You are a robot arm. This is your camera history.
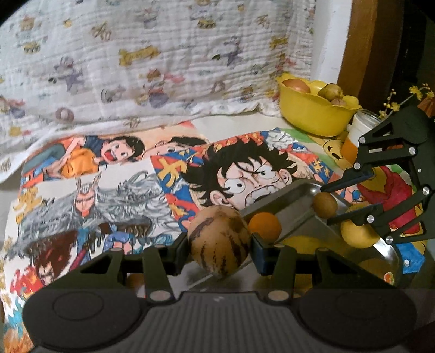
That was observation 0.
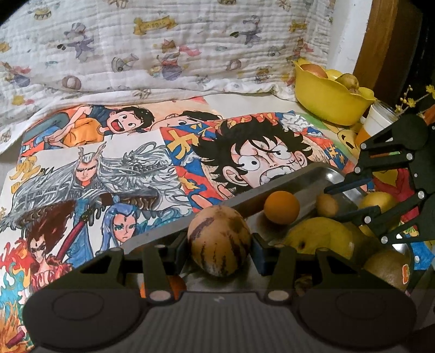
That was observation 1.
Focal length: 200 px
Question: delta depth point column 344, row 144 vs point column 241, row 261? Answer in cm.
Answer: Around 19.1 centimeters

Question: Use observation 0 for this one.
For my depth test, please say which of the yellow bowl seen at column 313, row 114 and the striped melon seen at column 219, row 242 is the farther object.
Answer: The yellow bowl

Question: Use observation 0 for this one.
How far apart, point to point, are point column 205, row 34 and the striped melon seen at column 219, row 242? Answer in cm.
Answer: Around 35.8 centimeters

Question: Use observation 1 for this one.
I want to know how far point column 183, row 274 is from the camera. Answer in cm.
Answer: Around 15.1 centimeters

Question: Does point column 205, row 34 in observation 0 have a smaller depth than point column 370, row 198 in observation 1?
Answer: No

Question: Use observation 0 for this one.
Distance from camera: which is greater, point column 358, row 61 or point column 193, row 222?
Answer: Point column 358, row 61

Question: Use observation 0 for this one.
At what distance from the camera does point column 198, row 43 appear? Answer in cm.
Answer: Around 29.9 centimeters

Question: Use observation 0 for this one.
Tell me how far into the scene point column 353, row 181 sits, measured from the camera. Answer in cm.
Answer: Around 16.8 centimeters

